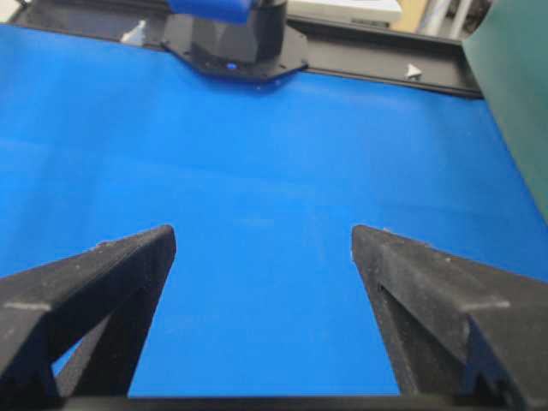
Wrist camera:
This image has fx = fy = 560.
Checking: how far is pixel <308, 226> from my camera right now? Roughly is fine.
About 55 centimetres.
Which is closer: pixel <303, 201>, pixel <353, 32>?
Pixel <303, 201>.
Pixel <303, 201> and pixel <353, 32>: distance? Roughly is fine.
About 43 centimetres.
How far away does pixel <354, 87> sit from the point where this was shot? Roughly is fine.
About 77 centimetres.
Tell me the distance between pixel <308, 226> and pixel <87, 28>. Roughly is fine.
About 46 centimetres.
